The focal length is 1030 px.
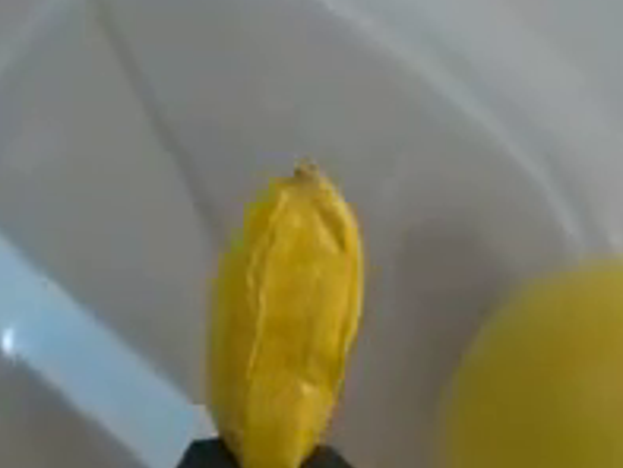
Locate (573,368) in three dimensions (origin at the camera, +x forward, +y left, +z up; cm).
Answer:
(15.0, -3.6, -1.9)

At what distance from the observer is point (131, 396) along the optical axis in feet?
0.54

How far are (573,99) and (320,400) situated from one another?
4.08 inches

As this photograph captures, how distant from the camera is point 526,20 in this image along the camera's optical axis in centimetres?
18.8

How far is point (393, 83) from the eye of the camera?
18.2 centimetres

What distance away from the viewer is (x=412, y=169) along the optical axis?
18.0 centimetres

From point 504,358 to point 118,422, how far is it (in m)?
0.06

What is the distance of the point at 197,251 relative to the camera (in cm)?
17.1

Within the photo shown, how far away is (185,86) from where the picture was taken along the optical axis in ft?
0.57

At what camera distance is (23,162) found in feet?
0.55

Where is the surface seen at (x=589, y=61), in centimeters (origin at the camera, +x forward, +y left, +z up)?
(18.9, -4.7, 3.0)

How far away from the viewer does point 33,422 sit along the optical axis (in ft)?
0.53

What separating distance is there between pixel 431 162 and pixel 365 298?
2.6 centimetres

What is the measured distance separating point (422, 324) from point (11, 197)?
0.07 metres

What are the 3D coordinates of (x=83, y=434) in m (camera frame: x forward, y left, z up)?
(0.162, 0.037, -0.032)

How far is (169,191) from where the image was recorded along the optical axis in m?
0.17
